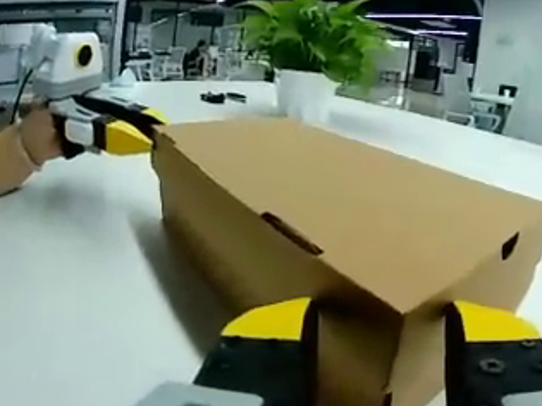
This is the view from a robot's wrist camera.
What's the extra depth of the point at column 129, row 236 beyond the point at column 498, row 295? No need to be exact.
Roughly 18 cm.
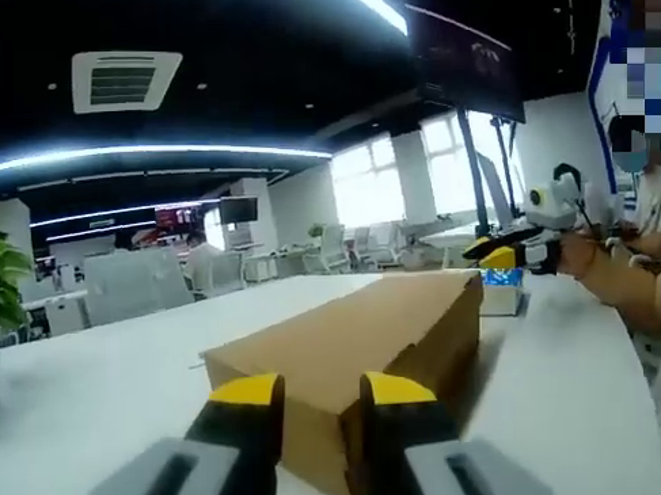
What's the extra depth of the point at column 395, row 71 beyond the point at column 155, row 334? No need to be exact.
Roughly 243 cm.
